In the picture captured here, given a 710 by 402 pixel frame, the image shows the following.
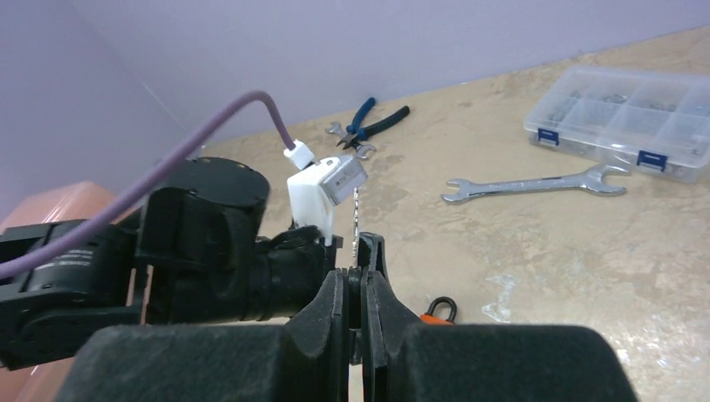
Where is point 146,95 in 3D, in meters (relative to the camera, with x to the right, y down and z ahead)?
(-0.531, -0.273, 0.886)

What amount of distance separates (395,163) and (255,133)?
17.62 inches

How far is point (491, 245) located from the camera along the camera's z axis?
450 millimetres

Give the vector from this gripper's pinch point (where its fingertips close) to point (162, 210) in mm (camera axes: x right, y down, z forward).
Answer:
(-111, -23, 56)

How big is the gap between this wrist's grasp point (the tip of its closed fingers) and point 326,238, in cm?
14.3

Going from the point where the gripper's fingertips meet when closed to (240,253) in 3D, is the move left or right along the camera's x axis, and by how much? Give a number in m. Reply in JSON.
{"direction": "left", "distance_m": 0.074}

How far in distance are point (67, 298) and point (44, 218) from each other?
0.46m

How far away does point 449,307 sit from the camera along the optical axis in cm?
42.1

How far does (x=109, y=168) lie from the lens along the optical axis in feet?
2.59

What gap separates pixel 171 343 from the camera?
0.109ft

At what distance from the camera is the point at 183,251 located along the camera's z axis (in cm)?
21.7

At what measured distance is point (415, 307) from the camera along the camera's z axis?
0.44 metres

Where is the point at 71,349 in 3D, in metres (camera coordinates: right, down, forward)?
(-0.163, 0.081, 0.202)

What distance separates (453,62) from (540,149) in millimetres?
255

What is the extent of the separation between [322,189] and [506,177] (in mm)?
326

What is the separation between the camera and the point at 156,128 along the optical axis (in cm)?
90.2

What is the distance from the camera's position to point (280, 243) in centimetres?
27.8

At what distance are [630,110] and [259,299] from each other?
0.48 m

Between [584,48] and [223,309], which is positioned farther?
[584,48]

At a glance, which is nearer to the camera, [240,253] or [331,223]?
[240,253]

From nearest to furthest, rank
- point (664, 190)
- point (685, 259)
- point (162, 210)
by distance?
point (162, 210)
point (685, 259)
point (664, 190)

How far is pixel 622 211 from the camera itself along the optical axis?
0.41m

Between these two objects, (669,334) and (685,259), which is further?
(685,259)

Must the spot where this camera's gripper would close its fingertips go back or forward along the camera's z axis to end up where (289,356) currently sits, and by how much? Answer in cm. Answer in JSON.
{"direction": "back", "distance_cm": 11.3}

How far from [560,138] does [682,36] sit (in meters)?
0.29

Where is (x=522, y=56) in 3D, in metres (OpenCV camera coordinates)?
(0.281, -0.262, 0.633)

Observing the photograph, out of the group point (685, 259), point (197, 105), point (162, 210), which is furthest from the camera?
point (197, 105)
